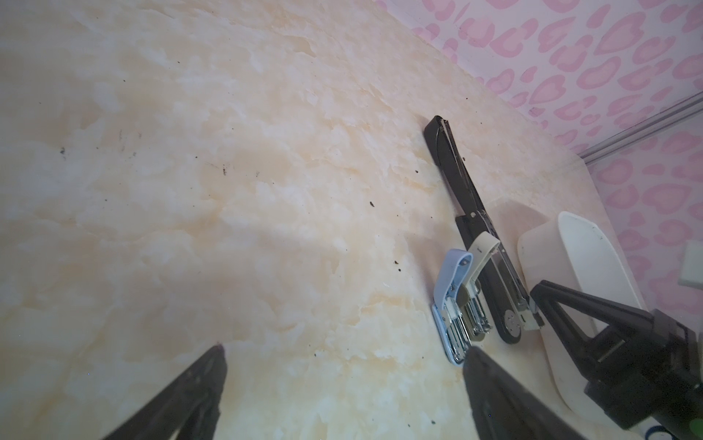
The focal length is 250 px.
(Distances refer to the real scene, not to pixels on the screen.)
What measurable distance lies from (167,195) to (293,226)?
0.310ft

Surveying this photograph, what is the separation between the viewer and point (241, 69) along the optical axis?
0.252 meters

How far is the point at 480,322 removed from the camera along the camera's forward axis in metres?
0.259

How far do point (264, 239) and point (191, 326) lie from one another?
73mm

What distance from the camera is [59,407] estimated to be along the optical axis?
0.123 m

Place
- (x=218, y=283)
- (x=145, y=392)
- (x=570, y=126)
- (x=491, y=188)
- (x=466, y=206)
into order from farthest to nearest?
(x=570, y=126), (x=491, y=188), (x=466, y=206), (x=218, y=283), (x=145, y=392)

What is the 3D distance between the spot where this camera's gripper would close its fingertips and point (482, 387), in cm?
4.9

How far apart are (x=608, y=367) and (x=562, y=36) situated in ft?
1.959

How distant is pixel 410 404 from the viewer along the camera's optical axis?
8.22 inches

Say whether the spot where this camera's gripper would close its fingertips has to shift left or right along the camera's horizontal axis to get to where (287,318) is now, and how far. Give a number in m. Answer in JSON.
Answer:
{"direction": "left", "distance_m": 0.041}

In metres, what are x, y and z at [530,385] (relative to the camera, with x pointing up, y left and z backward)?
(-0.180, -0.219, -0.285)

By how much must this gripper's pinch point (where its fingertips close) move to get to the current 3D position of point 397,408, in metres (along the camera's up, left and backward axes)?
(-0.094, -0.046, -0.108)

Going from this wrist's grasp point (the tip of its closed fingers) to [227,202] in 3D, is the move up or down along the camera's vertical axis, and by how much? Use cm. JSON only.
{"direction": "up", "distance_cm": 6.3}

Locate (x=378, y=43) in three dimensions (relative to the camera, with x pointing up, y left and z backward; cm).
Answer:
(26.9, -6.0, -40.3)

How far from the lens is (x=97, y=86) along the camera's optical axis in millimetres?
183

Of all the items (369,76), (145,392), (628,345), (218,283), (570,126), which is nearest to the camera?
(145,392)

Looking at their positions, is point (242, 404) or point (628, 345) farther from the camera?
point (628, 345)

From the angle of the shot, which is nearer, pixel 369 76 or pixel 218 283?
pixel 218 283

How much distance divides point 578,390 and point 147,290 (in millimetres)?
427

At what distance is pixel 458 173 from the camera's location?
1.077 ft

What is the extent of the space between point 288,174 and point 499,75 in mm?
611

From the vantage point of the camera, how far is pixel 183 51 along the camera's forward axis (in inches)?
8.97

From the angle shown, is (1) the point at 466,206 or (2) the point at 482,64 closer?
(1) the point at 466,206

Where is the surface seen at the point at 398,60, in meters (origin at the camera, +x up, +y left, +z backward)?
(0.250, -0.096, -0.415)

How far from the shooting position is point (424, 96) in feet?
1.353

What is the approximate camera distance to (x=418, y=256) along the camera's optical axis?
0.901 ft

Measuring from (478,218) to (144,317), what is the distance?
1.112ft
